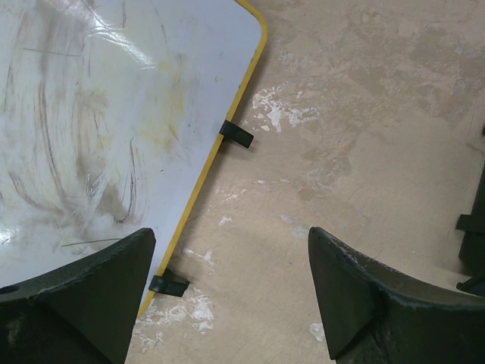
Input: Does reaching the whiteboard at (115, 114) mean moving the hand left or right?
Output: Left.
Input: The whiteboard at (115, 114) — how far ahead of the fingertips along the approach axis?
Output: 11 cm.
